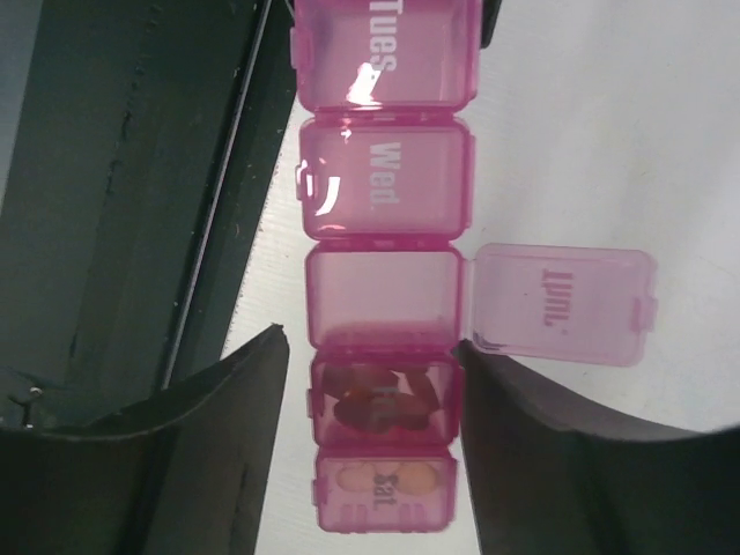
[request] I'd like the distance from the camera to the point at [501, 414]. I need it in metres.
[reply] I'd estimate 0.09 m.
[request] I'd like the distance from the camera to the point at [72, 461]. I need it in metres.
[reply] I'd estimate 0.04 m.
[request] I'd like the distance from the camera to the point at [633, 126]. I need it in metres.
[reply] I'd estimate 0.26 m.
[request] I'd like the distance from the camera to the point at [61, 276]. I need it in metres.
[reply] I'd estimate 0.29 m.
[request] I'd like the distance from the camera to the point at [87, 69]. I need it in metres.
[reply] I'd estimate 0.27 m.
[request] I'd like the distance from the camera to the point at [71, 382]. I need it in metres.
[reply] I'd estimate 0.30 m.
